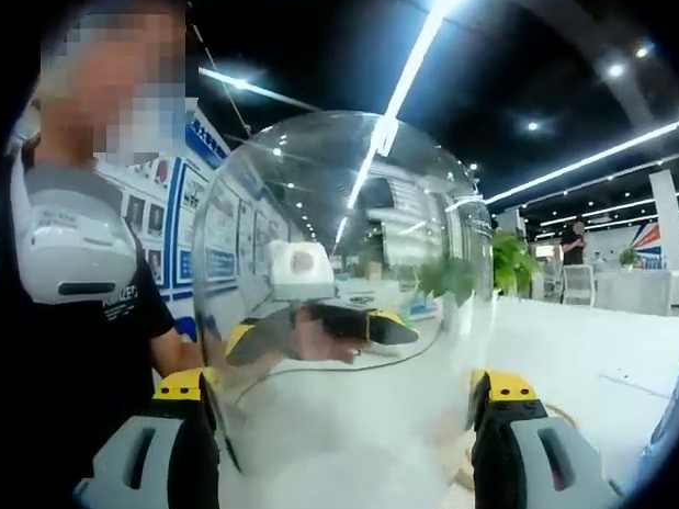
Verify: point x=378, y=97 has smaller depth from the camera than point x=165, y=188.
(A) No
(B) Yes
(A) No
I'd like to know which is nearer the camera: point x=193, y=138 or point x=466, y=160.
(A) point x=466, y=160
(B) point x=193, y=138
(B) point x=193, y=138
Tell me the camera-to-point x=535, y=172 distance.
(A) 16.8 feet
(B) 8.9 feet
(B) 8.9 feet
